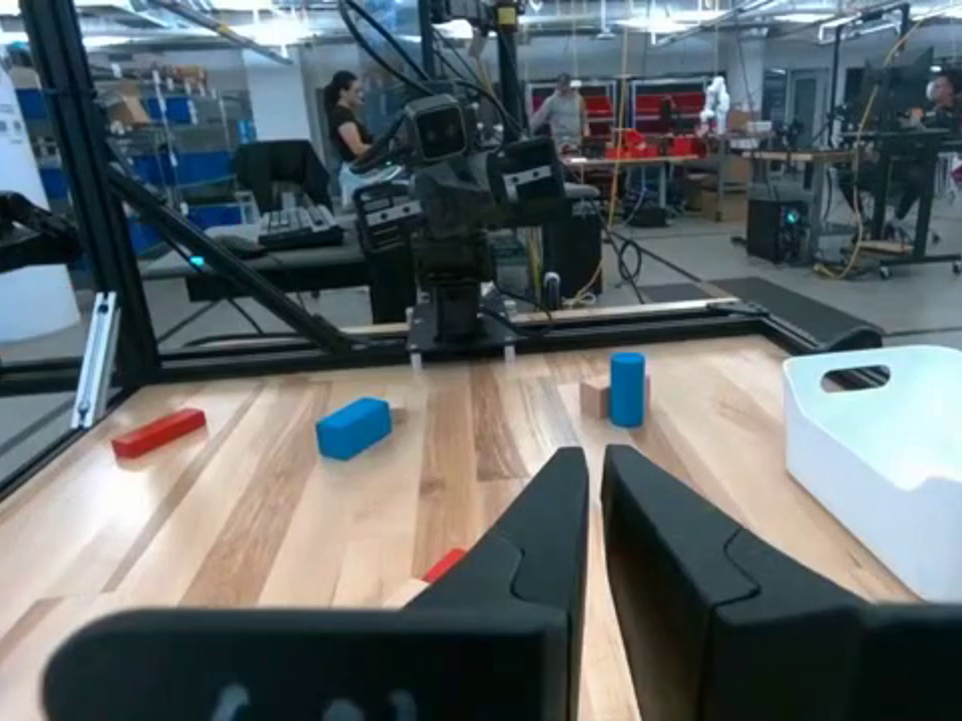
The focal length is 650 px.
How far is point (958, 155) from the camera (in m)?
4.660
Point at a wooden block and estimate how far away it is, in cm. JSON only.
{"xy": [167, 429], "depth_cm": 58.1}
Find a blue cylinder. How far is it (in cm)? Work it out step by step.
Position in the image: (626, 361)
Edge pixels: (627, 353), (627, 427)
Span in pixels = 427 − 353 = 74 px
Real span ≈ 6.8 cm
Distance from the camera = focal length × real span ÷ span in pixels = 650 × 6.8 ÷ 74 = 59.7 cm
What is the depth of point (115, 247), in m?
0.677
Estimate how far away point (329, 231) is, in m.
1.237
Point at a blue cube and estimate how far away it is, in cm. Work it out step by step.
Position in the image: (353, 429)
Edge pixels: (318, 448), (387, 410)
Span in pixels = √((387 − 318)² + (448 − 410)²) = 79 px
Real span ≈ 6.5 cm
Distance from the camera = focal length × real span ÷ span in pixels = 650 × 6.5 ÷ 79 = 53.5 cm
